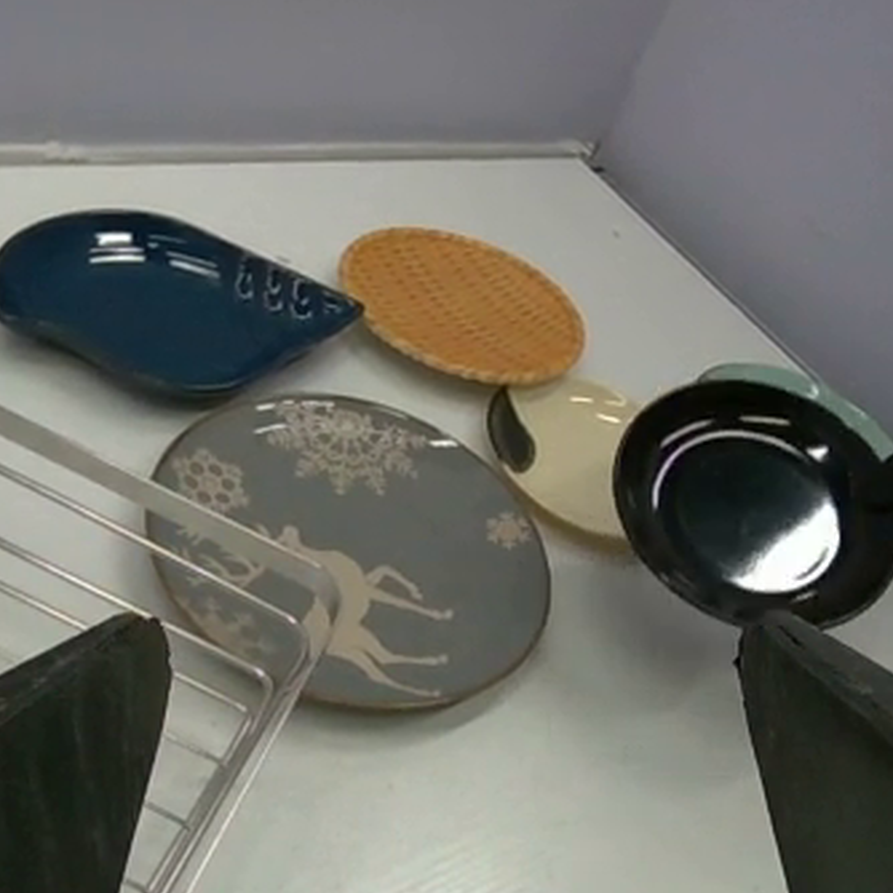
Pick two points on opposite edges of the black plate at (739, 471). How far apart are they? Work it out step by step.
Actual size ≈ 12.3 cm
Edges: (618, 502), (862, 502)
Size in pixels = 862 - 618 = 244 px
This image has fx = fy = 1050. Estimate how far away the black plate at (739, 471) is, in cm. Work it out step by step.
Distance from the camera = focal length × actual size / size in pixels = 1050 × 12.3 / 244 = 52.9 cm
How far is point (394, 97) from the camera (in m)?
0.883
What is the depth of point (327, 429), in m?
0.597
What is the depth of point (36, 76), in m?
0.691
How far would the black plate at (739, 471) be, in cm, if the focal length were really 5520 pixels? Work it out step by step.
Distance from the camera = focal length × actual size / size in pixels = 5520 × 12.3 / 244 = 278.3 cm
